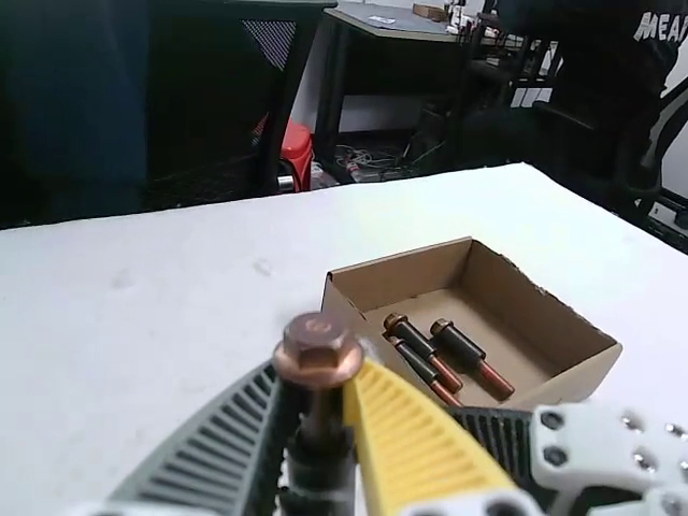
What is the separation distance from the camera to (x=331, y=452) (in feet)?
0.416

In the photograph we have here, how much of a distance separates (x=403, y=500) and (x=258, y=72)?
0.778m

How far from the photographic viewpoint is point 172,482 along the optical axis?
8.1cm

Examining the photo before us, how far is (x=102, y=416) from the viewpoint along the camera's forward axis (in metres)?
0.336

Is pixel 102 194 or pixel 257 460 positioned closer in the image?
pixel 257 460

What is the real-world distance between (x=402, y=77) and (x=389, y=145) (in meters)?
0.354

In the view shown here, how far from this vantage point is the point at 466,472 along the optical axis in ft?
0.271

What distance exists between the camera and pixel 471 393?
42.5 cm

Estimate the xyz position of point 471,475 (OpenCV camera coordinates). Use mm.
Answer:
(21, 36, 82)

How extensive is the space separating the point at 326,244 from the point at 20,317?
29.7 cm

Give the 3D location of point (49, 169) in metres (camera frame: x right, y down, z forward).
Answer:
(-0.363, -0.113, 0.596)

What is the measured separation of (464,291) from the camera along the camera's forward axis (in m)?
0.550

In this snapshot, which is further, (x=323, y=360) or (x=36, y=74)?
(x=36, y=74)

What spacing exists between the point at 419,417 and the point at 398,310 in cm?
40.1

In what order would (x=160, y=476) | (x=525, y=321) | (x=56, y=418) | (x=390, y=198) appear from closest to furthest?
(x=160, y=476), (x=56, y=418), (x=525, y=321), (x=390, y=198)

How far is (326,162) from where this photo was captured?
2.318 meters

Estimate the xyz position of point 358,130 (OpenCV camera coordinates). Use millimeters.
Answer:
(65, -700, 2587)

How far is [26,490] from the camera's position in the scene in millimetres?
289

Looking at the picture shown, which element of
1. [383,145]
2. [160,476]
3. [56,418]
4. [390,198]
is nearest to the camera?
[160,476]

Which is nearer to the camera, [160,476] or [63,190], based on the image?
[160,476]

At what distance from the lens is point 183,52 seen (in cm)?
65.3

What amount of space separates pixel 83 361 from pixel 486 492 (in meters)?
0.374

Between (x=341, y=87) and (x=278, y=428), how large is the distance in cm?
232.5
